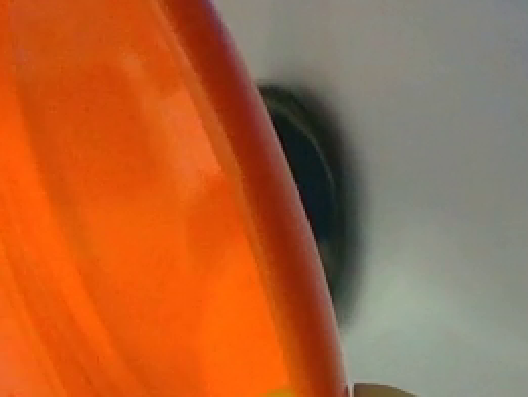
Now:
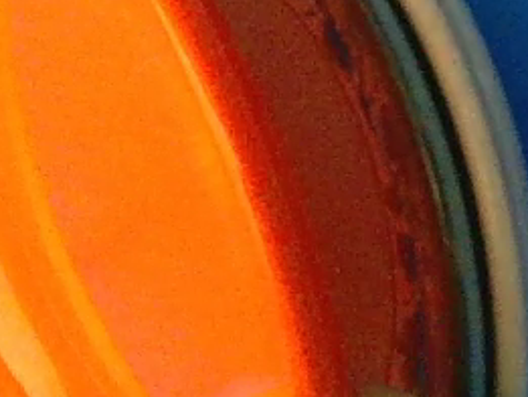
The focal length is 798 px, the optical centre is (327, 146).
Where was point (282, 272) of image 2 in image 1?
moved
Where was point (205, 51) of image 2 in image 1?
moved
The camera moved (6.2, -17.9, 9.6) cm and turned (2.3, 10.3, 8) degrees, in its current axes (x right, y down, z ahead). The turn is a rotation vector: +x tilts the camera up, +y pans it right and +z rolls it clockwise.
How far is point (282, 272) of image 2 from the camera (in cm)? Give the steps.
In image 1: it moved, so can't triangulate
Depth ≈ 6.6 cm
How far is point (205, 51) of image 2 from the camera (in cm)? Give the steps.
In image 1: it moved, so can't triangulate
Depth ≈ 6.6 cm
